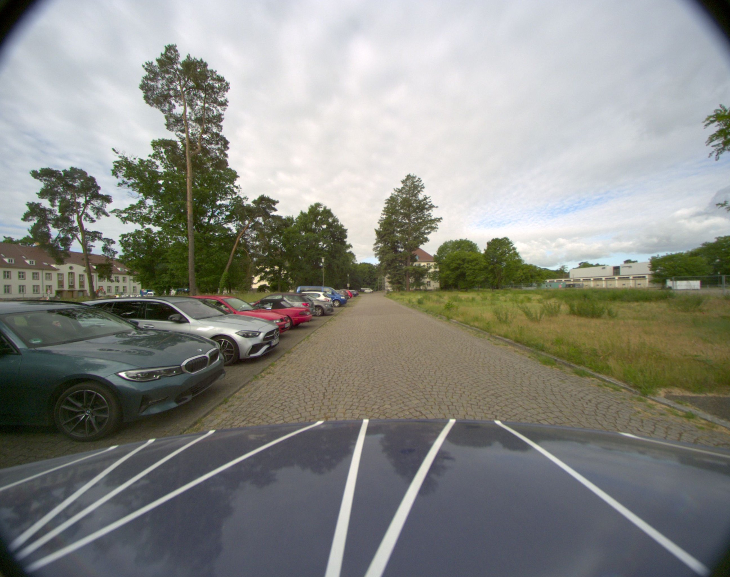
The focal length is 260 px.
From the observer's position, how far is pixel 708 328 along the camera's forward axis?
23.8ft

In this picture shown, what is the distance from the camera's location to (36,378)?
266cm

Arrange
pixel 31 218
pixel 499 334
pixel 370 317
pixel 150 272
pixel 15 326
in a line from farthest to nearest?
pixel 150 272 → pixel 31 218 → pixel 370 317 → pixel 499 334 → pixel 15 326

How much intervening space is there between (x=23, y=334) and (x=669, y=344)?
41.7ft

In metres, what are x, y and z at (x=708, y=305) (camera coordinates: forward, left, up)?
(12.24, -16.32, -0.69)

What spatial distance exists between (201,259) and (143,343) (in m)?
49.6

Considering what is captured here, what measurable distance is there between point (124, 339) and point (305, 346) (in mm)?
4473

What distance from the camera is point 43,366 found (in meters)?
2.75

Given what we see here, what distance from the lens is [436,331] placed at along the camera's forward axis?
9.38 metres

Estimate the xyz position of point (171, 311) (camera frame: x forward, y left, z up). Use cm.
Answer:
(568, 431, -43)

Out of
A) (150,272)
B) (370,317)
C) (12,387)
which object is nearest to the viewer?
(12,387)

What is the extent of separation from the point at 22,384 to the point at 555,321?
13775 millimetres

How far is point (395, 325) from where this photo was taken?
11.0 m

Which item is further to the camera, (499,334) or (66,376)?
(499,334)

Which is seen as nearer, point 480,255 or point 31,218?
point 31,218

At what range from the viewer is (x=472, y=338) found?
8.22 metres

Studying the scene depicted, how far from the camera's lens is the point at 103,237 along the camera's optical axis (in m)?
42.5

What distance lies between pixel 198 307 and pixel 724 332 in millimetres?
13802

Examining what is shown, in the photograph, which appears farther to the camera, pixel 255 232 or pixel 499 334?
pixel 255 232

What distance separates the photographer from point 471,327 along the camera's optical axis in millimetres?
10101

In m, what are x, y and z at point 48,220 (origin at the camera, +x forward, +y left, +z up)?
(37.92, 47.01, 10.50)

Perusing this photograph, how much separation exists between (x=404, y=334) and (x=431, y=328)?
5.50 feet

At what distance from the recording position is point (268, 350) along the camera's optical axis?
575 centimetres
